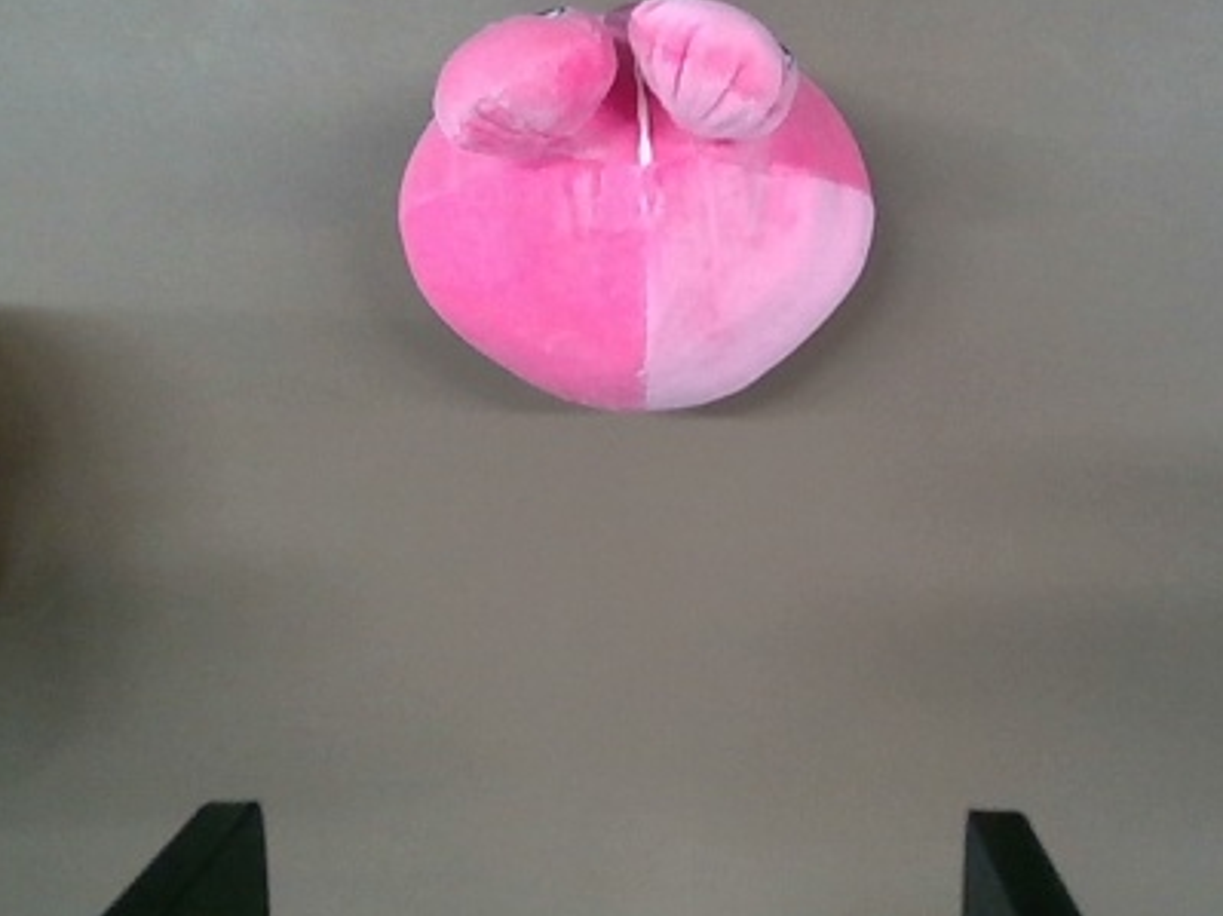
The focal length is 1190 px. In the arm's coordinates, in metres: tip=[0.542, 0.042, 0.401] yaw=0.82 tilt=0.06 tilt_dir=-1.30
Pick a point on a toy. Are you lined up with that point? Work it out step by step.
Toy: at (642, 212)
Spot straight below the gripper: (700, 395)
Offset right in the picture ≈ -0.015 m
Offset up in the picture ≈ 0.086 m
Picture right, in the arm's axes = (cos(yaw), sin(yaw)) = (cos(0.82), sin(0.82)) = (0.682, 0.731)
Picture up, in the arm's axes = (-sin(yaw), cos(yaw)) = (-0.731, 0.682)
Move = offset right × picture right + offset up × picture up = -0.015 × (0.682, 0.731) + 0.086 × (-0.731, 0.682) = (-0.073, 0.048) m
Target = tip + move = (0.542, 0.042) + (-0.073, 0.048) = (0.469, 0.090) m
Length of the move = √((-0.073)² + 0.048²) = 0.087 m
Lined up (within 0.02 m)? 0.087 ≥ 0.02, so no
